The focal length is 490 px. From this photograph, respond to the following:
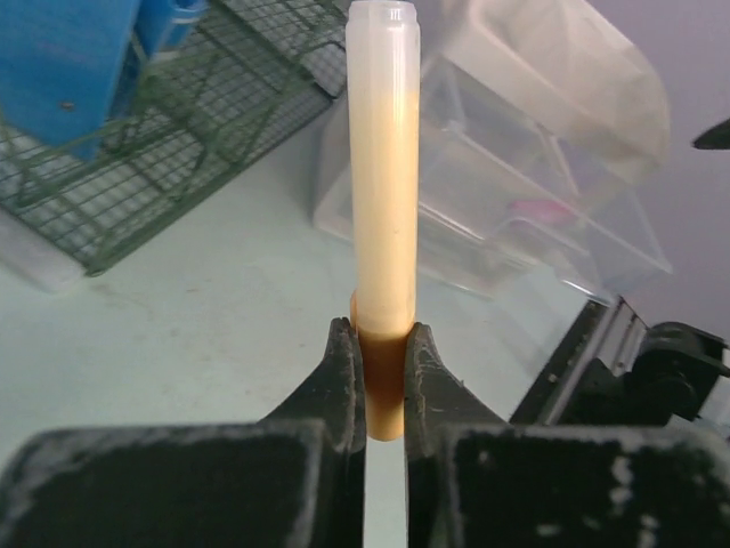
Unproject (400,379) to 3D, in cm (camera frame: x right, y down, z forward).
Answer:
(0.7, 2.1, 9.7)

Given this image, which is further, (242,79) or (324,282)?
(242,79)

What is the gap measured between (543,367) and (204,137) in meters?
0.424

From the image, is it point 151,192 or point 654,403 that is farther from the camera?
point 654,403

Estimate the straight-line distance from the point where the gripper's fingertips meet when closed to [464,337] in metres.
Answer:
0.361

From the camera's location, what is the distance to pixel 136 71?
13.08 inches

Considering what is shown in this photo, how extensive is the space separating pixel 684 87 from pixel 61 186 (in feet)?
2.385

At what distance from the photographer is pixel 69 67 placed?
31.6 centimetres

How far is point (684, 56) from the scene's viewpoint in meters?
0.621

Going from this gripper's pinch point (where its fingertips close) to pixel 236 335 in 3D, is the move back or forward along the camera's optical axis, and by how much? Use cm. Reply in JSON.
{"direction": "forward", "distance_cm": 20.9}

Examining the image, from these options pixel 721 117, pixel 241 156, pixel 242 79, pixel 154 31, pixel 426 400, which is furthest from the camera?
pixel 721 117

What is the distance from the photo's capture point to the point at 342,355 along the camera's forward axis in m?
0.109

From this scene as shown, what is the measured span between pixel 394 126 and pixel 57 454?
0.294ft

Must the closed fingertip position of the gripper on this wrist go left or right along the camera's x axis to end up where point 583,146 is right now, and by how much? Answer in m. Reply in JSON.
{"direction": "right", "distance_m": 0.172}

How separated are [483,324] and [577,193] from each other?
169 millimetres

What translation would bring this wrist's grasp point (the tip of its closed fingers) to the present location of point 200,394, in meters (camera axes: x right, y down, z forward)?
(-0.113, 0.058, 0.169)

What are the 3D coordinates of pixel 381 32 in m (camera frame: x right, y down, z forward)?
(0.003, -0.049, 0.098)

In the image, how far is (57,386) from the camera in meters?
0.279

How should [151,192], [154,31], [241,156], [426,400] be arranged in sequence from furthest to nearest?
[241,156]
[151,192]
[154,31]
[426,400]

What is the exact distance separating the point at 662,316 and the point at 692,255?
0.355 ft

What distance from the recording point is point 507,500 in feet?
0.099

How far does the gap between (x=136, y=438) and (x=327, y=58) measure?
65.0 cm

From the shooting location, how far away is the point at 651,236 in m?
0.391

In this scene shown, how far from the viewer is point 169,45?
1.063ft

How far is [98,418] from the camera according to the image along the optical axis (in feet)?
0.919

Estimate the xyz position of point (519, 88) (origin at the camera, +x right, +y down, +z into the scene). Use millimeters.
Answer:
(115, -138, 357)
